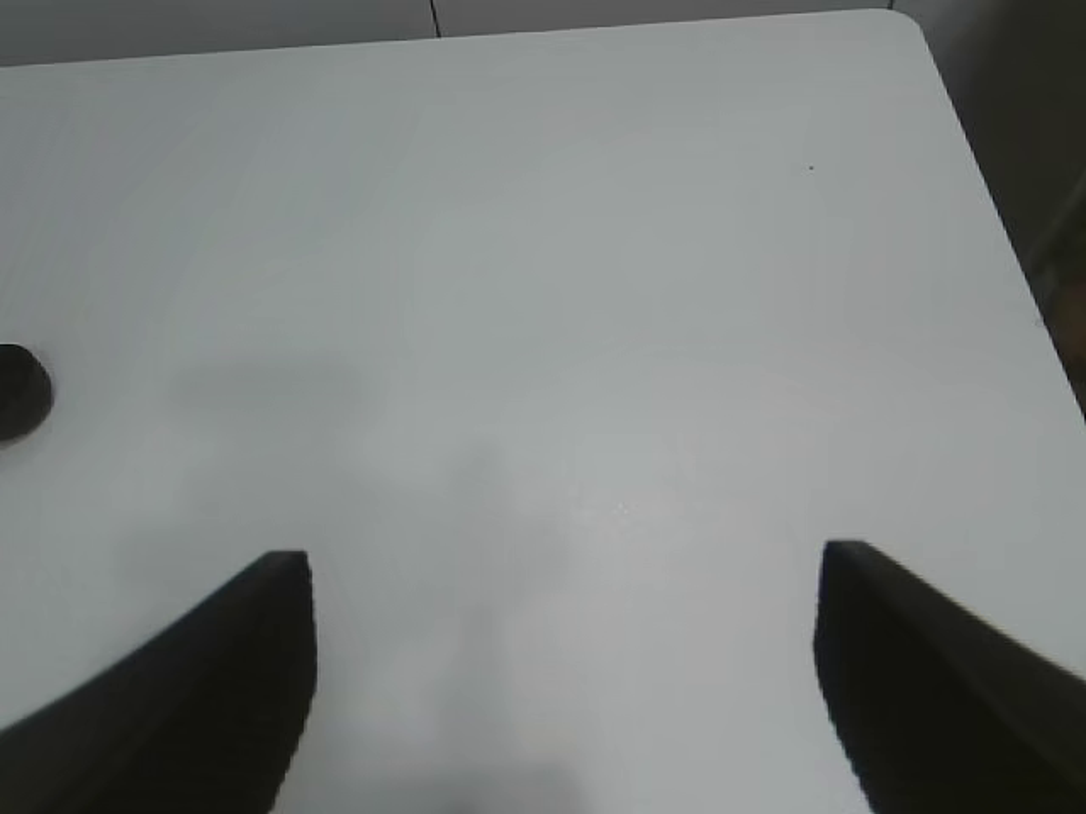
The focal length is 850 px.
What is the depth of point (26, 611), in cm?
36.3
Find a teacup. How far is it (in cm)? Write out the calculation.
Position in the image: (19, 389)
Opposite edges: (27, 350), (27, 434)
Span in pixels = 434 − 350 = 84 px
True span ≈ 4.1 cm
Depth = focal length × true span / span in pixels = 850 × 4.1 / 84 = 41.5 cm
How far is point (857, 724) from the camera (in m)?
0.08
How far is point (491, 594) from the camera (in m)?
0.36
